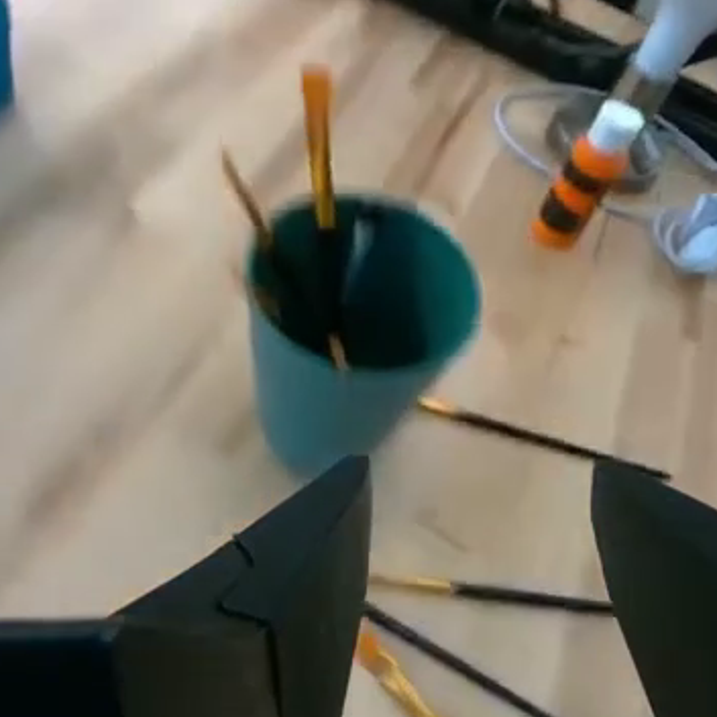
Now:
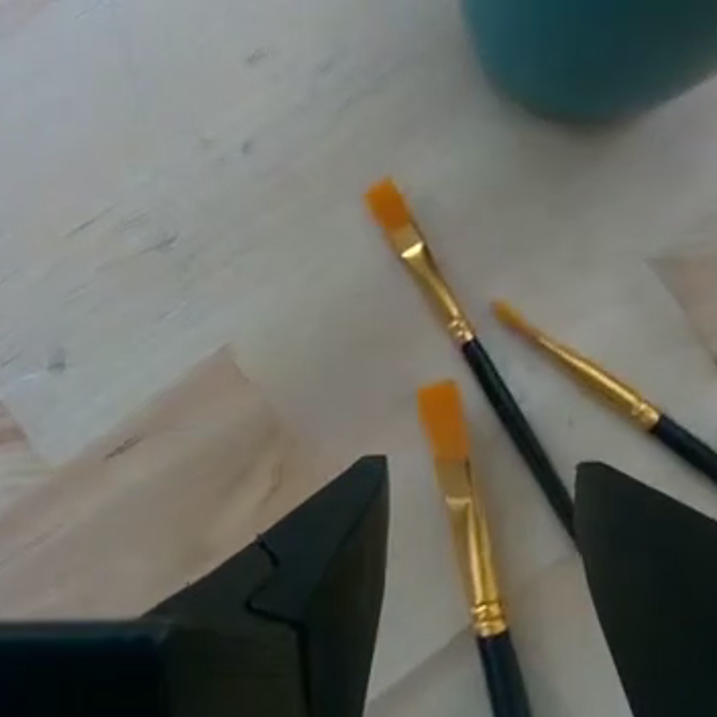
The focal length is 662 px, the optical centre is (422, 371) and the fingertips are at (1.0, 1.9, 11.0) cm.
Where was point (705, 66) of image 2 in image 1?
[385, 423]
